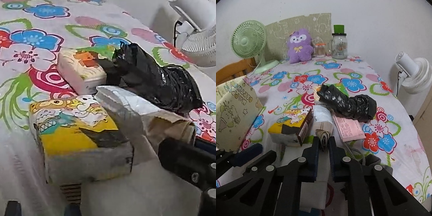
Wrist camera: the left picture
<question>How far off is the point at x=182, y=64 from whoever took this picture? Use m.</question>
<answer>It's about 0.348 m away.</answer>
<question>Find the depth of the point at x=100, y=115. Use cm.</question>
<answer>Estimated at 15.7 cm.</answer>
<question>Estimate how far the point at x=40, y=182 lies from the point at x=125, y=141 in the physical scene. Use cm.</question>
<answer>That's roughly 6.1 cm.</answer>
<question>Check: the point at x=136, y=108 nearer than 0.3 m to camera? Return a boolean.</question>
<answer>True</answer>
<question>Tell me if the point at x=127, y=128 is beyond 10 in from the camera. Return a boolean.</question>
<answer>False</answer>
